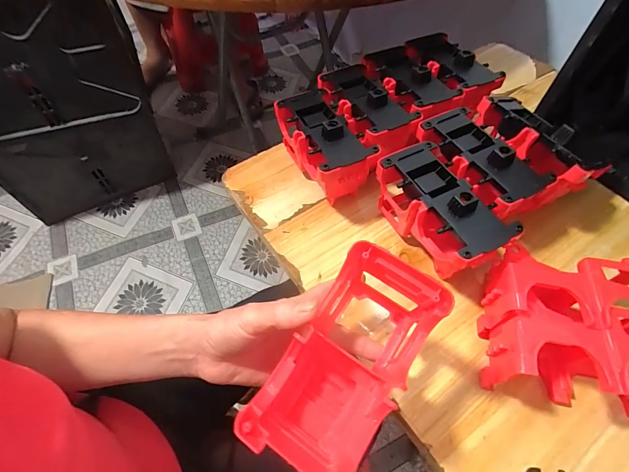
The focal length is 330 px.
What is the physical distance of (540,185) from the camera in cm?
35.7

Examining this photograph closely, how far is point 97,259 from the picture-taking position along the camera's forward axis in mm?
986

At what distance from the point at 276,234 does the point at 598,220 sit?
16.75 inches

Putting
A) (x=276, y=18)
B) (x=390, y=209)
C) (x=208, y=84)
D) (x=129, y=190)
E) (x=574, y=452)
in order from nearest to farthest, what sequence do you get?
1. (x=574, y=452)
2. (x=390, y=209)
3. (x=129, y=190)
4. (x=208, y=84)
5. (x=276, y=18)

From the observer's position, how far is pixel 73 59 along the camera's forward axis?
0.68m

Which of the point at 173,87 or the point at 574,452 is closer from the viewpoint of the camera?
the point at 574,452

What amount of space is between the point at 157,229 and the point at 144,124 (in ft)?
1.07

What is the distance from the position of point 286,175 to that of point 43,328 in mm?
327

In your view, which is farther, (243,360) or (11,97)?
(11,97)

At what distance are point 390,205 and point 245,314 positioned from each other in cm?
25.7

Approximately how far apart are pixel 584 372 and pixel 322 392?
0.27 meters

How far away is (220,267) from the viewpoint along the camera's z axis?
1.01m

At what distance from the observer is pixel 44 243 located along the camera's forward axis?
101.9 cm

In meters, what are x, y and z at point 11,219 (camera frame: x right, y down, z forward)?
(-0.977, -0.054, 1.061)

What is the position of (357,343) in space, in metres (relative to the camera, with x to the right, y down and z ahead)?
(0.038, 0.095, 0.294)

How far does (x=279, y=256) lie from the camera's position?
0.41 meters

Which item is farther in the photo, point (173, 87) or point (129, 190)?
point (173, 87)

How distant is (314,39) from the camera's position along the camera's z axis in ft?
5.24

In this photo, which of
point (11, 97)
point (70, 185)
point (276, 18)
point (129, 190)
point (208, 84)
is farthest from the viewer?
point (276, 18)

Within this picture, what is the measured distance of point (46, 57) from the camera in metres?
0.66

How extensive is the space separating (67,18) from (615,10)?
0.88m

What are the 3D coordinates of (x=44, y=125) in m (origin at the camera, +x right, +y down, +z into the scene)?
(-0.618, -0.253, 0.749)

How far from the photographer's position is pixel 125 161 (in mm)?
1018
